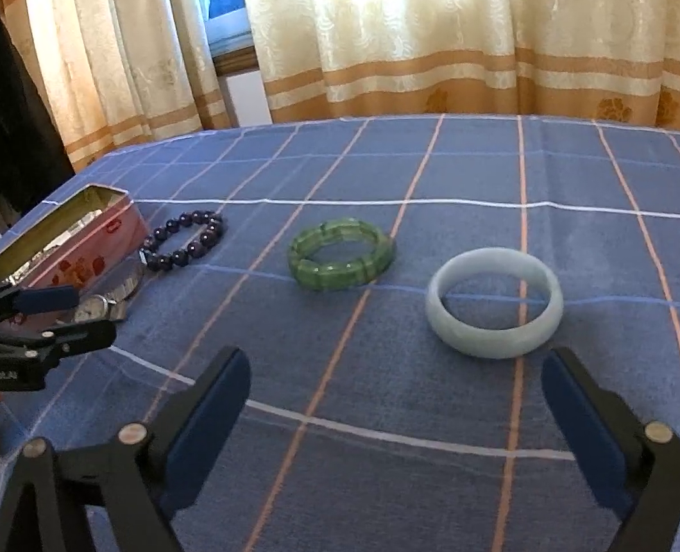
distance from camera to the watch located at <95, 309>	26 centimetres
the point at <394, 344> z-depth	20 centimetres
farther from viewpoint the point at <403, 534> vs the point at <344, 43>	The point at <344, 43>
deeper object, the point at <172, 384> vs the point at <196, 320>	The point at <196, 320>
